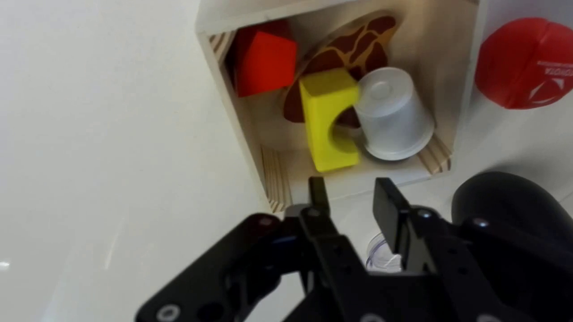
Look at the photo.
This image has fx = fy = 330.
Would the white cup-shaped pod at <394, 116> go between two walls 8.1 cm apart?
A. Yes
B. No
A. Yes
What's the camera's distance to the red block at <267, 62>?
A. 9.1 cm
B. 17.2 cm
B. 17.2 cm
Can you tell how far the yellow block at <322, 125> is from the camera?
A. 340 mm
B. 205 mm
B. 205 mm
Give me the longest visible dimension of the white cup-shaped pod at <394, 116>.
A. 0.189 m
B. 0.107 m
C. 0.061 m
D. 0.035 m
C. 0.061 m
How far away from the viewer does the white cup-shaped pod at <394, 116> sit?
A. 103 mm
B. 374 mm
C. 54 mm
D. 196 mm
D. 196 mm
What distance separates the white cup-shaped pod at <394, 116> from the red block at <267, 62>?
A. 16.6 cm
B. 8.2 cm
B. 8.2 cm
